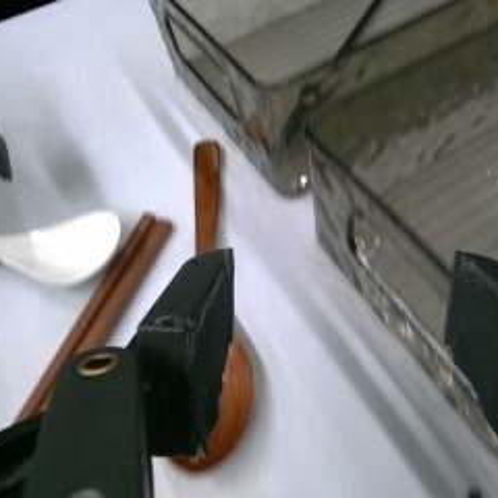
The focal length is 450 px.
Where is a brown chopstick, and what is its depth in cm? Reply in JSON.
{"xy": [135, 256], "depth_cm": 23.1}
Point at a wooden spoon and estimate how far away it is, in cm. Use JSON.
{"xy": [237, 397], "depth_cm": 18.3}
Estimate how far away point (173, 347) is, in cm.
6.8
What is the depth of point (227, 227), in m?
0.244
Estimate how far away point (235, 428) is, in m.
0.176
